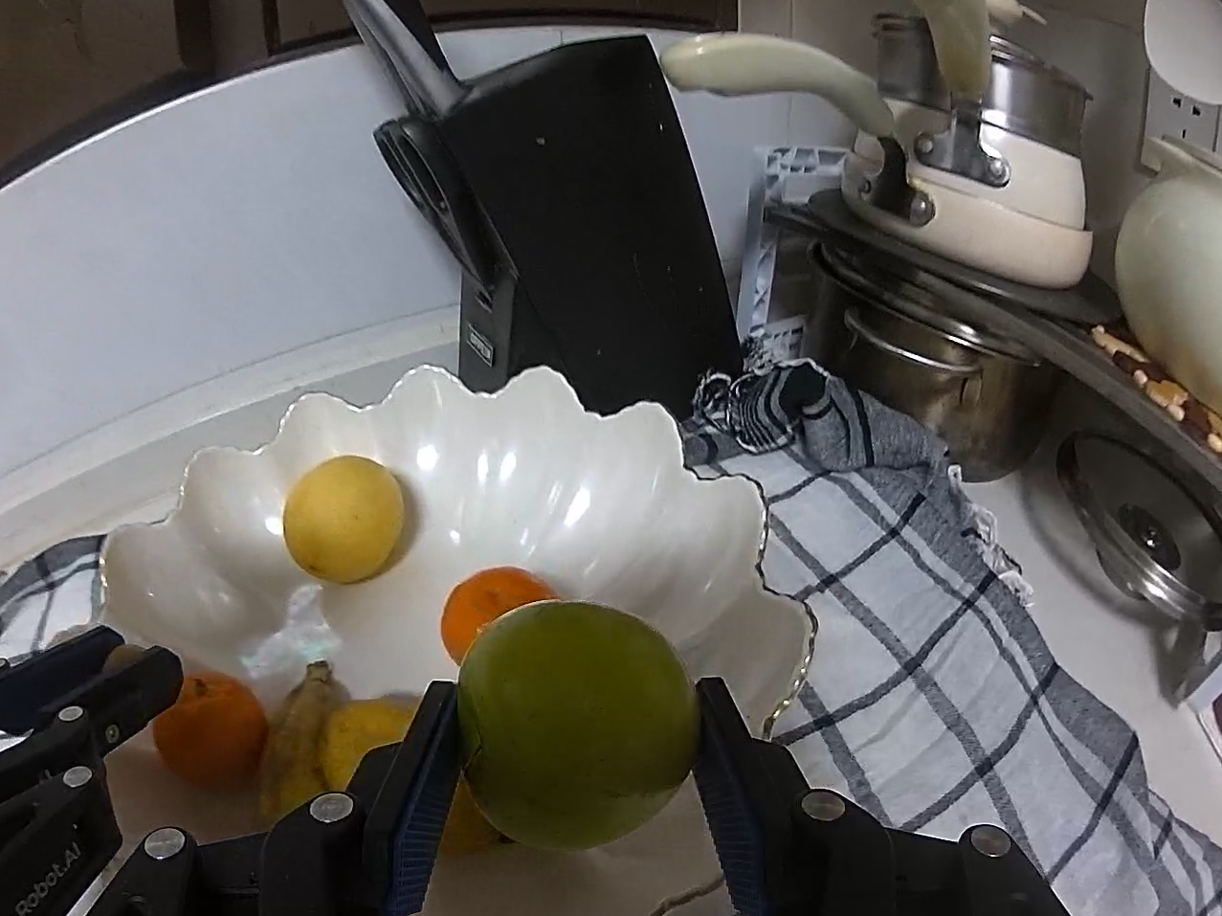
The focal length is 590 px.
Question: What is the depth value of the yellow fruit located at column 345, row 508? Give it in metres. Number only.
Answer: 0.241

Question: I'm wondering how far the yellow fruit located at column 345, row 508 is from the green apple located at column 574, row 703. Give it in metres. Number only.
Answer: 0.184

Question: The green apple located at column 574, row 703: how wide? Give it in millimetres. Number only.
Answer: 41

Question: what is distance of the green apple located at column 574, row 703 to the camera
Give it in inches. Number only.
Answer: 3.6

